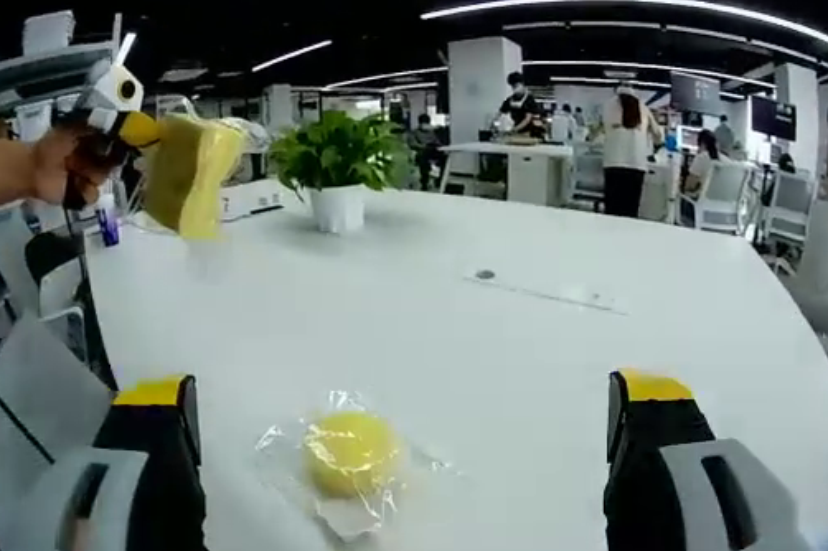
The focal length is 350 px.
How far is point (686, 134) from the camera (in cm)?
220.3
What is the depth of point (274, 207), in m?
1.24
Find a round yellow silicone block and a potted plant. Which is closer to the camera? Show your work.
Round yellow silicone block: pixel (350, 449), depth ~ 23.6 cm
Potted plant: pixel (334, 160), depth ~ 78.3 cm
Compare the depths: 23.6 < 78.3
Answer: round yellow silicone block
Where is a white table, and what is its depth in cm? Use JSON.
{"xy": [566, 332], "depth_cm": 43.6}
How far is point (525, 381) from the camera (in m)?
0.35
